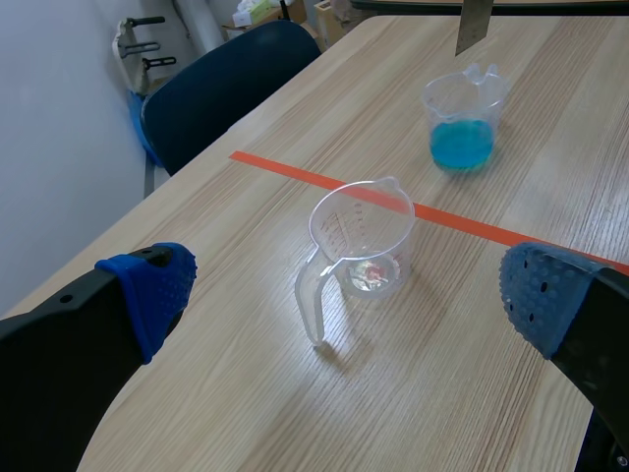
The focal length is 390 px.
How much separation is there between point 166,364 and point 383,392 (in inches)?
8.62

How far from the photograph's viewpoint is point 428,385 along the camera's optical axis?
31.7cm

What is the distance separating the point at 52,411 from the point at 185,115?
716 mm

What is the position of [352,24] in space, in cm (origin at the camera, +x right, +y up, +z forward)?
(11.9, 74.5, 130.3)

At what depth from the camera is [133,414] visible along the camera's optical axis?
0.36m

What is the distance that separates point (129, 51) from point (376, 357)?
221.0 centimetres

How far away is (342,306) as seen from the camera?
0.39 meters

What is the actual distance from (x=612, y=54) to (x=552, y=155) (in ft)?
0.84

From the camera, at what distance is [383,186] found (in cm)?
36.2

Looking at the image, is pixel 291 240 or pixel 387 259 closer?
pixel 387 259

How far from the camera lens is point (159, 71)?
2412 millimetres

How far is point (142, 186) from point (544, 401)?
1832 millimetres

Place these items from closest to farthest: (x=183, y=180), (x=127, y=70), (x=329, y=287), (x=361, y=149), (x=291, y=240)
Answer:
(x=329, y=287) → (x=291, y=240) → (x=361, y=149) → (x=183, y=180) → (x=127, y=70)

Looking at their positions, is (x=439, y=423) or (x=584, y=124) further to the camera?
(x=584, y=124)

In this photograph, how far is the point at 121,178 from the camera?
158.3 cm

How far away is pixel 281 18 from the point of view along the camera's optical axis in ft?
6.78

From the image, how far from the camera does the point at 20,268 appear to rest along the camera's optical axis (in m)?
0.81

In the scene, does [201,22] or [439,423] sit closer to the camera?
[439,423]

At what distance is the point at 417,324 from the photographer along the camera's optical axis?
0.35 m

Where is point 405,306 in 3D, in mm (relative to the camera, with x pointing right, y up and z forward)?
(84, -60, 371)

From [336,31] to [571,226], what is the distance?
1945 millimetres

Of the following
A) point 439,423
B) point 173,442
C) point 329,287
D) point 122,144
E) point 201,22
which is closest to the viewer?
point 439,423

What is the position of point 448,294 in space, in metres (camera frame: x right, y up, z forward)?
(0.125, -0.049, 0.368)
